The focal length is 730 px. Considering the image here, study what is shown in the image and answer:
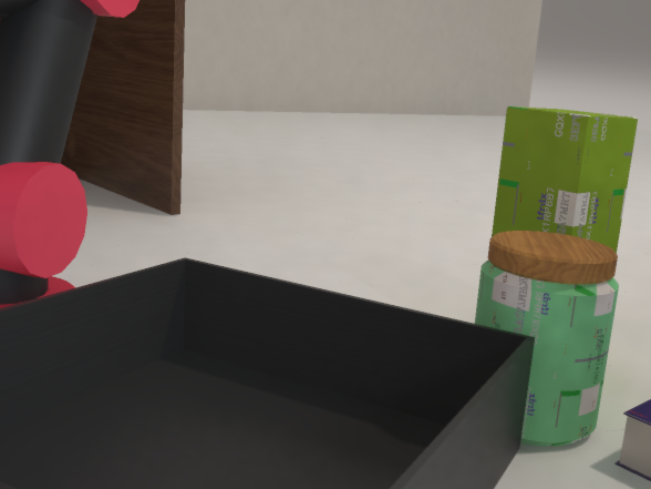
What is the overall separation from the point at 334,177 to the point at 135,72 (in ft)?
1.707

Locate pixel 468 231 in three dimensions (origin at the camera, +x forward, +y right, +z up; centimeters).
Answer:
(104.3, 20.8, 1.9)

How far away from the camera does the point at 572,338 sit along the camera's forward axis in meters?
0.411

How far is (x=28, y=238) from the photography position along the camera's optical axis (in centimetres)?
50.2

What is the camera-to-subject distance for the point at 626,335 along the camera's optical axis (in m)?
0.639

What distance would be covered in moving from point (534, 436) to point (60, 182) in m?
0.360

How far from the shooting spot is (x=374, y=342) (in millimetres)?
463

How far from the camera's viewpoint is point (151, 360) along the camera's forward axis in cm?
51.7

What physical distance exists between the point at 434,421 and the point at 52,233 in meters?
0.292

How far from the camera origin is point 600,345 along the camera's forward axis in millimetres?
421

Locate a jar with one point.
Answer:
(561,323)

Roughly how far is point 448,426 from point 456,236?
717mm

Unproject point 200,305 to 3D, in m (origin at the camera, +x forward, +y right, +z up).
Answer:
(0.530, -0.088, -0.043)

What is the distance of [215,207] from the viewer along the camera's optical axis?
3.551ft

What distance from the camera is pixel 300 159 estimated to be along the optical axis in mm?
1720
